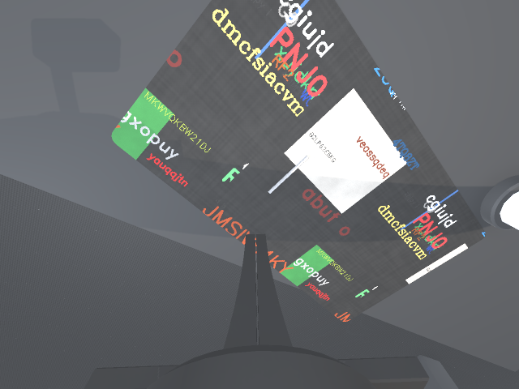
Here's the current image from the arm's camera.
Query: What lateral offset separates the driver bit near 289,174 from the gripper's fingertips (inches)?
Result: 2.0 inches to the right, more or less.
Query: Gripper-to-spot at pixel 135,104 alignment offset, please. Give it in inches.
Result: Translate 5.8 inches to the left and 2.3 inches up.
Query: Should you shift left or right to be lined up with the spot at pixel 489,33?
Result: Right.
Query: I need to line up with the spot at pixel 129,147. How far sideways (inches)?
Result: About 6.6 inches to the left.
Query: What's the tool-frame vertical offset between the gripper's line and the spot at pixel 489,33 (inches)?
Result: Shift 5.4 inches up to line up.
